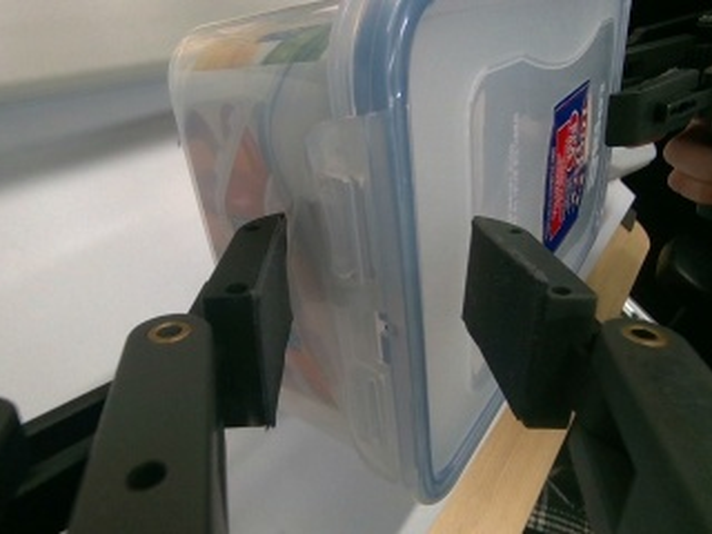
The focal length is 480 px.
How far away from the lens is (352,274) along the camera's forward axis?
0.111m

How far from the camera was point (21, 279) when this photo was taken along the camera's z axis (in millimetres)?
177

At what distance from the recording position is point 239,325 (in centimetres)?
8.0

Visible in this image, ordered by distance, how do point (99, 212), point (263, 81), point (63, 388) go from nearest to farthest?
point (263, 81)
point (63, 388)
point (99, 212)

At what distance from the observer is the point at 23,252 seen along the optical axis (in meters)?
0.183

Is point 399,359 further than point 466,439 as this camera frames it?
No

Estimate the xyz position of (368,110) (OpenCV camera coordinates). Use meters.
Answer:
(0.002, -0.029, 0.090)

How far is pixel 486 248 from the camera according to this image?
10.2cm

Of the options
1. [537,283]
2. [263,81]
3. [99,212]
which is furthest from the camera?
[99,212]

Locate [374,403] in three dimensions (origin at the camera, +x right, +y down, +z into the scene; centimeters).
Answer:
(0.5, 3.7, 13.0)

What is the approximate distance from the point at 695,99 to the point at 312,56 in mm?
186

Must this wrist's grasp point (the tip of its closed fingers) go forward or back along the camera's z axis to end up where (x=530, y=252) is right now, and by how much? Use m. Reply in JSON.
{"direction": "back", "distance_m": 0.018}

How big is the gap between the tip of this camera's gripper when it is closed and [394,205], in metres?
0.022

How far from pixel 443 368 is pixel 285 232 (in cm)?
6.4

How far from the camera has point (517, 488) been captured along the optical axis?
240 mm

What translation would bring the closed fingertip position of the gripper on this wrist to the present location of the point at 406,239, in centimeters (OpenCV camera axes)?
(0.2, -0.8, -1.3)

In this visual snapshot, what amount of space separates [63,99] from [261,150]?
168 millimetres

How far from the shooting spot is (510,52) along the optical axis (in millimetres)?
141

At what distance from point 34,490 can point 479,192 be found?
0.406ft

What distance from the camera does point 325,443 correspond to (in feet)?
0.658

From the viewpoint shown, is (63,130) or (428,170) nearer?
(428,170)

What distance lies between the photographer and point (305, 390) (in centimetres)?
15.6

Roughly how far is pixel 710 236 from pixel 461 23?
1.476ft

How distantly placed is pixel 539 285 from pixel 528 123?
10.5 centimetres

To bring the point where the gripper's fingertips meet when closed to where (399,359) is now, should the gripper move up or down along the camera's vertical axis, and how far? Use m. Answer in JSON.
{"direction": "down", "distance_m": 0.020}

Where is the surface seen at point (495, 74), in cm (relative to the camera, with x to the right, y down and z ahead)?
(3.8, -5.3, 13.4)

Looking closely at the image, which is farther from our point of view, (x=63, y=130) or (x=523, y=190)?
(x=63, y=130)
